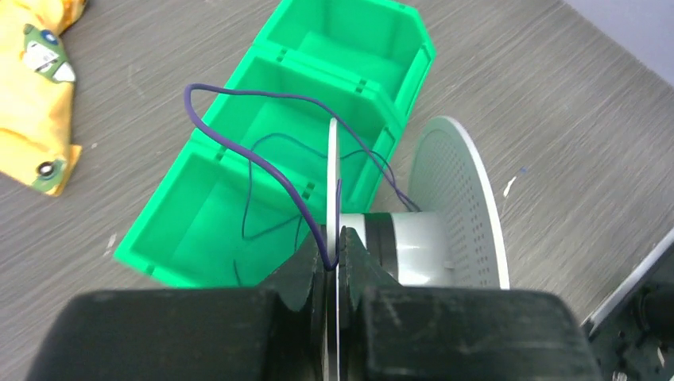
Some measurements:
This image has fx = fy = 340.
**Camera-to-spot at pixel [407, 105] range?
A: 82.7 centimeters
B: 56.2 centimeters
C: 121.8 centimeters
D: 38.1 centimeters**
D

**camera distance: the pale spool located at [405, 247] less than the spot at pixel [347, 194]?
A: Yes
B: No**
A

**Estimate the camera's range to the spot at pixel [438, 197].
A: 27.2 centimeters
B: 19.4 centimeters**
B

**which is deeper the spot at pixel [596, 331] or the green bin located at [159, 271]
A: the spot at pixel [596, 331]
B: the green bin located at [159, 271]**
A

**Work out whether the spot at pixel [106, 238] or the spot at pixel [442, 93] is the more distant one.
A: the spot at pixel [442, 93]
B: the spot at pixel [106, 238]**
A

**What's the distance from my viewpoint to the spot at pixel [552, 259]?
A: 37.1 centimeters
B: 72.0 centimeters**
A

